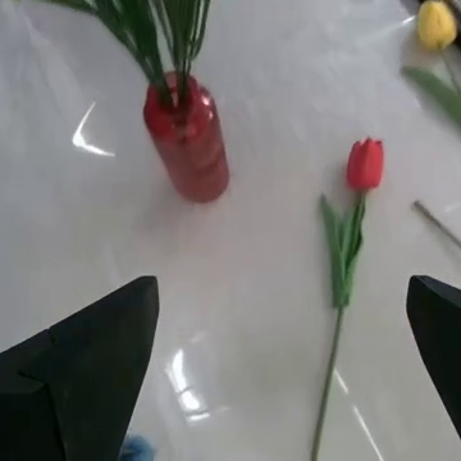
Suppose the wrist-camera picture is spun 180 degrees. Of the yellow tulip at (434,24) or the vase, which ends up closer to the image's top?
=> the vase
Would pushing the red tulip at (365,164) away from the vase send it rightward in this image?
=> yes
If a tape measure were stretched from the vase to the yellow tulip at (434,24), which way would it unroll in the image, right or left?
=> right
A person stands in front of the camera, facing it. Which of their hands, left or right, is nearer to the yellow tulip at (434,24)?
=> left
To centre the red tulip at (365,164) by trimming the frame, which side should I trim, left or right?
=> left
Scanning the photo from top to bottom, which of the vase or the yellow tulip at (434,24) would you reach first?
=> the yellow tulip
